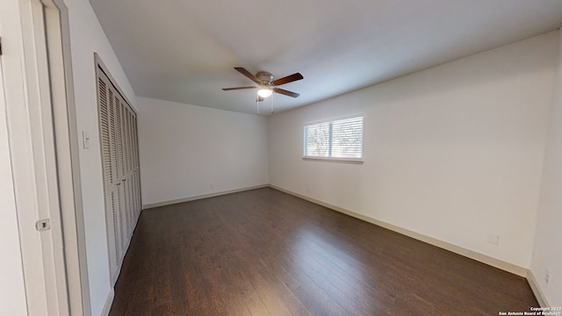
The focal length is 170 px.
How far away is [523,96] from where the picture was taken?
1699 mm

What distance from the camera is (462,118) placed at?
2047 millimetres

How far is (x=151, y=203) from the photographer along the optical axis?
3.76 meters

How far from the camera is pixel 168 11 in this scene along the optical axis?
137 cm

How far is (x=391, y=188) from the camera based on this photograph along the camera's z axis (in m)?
2.74

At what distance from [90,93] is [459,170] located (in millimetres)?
3737

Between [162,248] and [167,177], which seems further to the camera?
[167,177]

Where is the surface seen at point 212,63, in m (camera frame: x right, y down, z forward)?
(-0.86, -1.18, 2.15)

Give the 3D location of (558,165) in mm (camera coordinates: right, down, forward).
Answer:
(2254, 61, 1398)

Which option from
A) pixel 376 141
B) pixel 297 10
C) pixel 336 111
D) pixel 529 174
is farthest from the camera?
pixel 336 111

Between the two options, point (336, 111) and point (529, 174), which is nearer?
point (529, 174)

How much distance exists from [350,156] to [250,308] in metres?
2.79

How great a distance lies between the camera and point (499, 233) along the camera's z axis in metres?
1.87

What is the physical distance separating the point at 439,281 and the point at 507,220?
101cm

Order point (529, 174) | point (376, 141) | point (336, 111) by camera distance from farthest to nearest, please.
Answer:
point (336, 111)
point (376, 141)
point (529, 174)

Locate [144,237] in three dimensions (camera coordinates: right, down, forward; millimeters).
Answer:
(-2018, 1175, 2541)

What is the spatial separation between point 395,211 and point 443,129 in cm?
134

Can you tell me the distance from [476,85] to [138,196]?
532cm

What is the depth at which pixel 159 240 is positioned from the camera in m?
2.47

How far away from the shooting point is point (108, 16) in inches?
55.6

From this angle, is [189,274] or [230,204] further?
[230,204]

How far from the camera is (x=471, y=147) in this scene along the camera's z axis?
78.9 inches

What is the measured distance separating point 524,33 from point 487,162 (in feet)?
4.09
